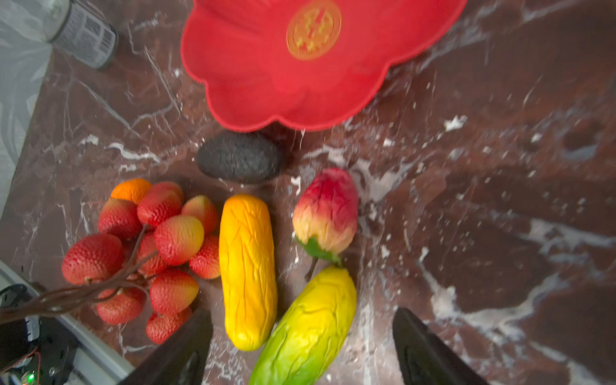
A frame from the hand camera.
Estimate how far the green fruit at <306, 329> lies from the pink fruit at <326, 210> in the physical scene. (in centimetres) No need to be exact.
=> 7 centimetres
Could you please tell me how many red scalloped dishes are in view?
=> Just one.
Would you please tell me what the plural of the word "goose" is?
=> The plural of "goose" is "geese".
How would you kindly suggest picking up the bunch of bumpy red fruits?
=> Gently, by its stems.
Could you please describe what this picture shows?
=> A red scalloped dish and several colourful fruit-like objects, including a bunch of bumpy red ones, lie on a dark marbled surface with pale veins.
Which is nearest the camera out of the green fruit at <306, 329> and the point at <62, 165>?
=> the green fruit at <306, 329>
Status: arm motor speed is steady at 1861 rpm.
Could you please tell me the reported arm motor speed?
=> 1861 rpm.
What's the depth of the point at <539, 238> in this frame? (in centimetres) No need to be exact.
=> 15 centimetres
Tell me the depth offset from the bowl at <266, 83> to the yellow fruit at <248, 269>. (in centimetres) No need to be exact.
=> -5 centimetres
